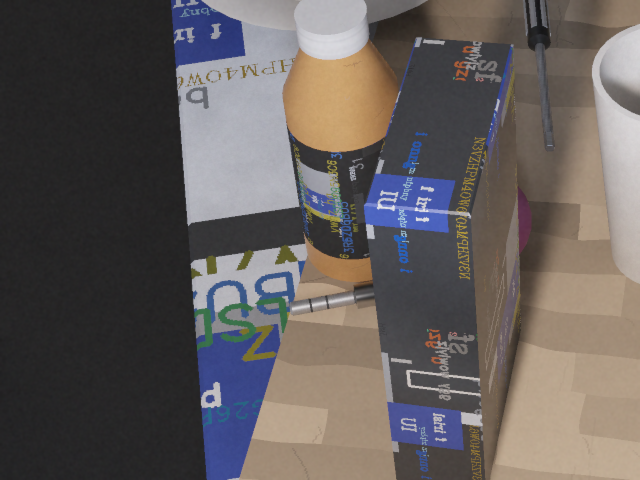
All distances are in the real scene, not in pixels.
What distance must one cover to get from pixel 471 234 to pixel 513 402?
0.161 metres

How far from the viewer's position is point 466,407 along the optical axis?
0.643 m

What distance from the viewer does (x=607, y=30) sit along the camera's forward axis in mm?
877

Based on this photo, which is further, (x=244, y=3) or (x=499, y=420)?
(x=244, y=3)

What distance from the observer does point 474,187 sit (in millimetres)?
575

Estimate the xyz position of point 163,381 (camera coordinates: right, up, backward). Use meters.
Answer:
(-0.181, -0.163, -1.948)

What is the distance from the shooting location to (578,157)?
81.4 centimetres

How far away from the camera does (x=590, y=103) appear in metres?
0.840

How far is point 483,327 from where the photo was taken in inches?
24.57

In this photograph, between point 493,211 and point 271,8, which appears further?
point 271,8

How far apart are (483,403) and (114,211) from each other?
1.546m

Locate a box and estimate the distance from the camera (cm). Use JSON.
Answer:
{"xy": [447, 257], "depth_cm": 58.4}

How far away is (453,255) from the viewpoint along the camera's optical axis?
0.583 metres

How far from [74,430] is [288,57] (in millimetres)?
1099

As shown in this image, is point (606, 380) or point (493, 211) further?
point (606, 380)

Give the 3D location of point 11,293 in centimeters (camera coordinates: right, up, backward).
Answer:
(-37.9, -6.6, -207.1)

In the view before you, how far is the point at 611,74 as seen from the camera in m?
0.714

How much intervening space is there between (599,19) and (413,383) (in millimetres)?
318
